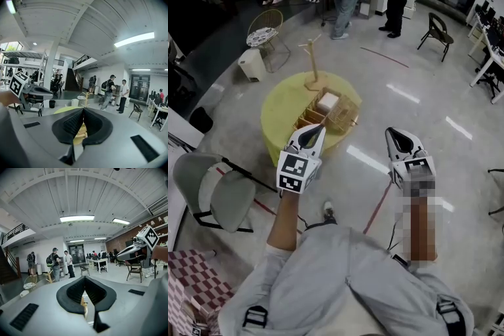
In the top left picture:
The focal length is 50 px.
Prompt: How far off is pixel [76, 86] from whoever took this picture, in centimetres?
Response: 473.9 centimetres.

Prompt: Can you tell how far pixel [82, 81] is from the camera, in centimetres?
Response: 442.2 centimetres.

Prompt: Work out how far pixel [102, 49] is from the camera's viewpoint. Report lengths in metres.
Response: 1.983 metres.

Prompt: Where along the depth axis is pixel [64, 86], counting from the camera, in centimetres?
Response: 374.3 centimetres.

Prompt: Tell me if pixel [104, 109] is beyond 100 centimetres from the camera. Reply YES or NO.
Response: YES.

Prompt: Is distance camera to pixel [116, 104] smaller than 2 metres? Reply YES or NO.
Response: NO.

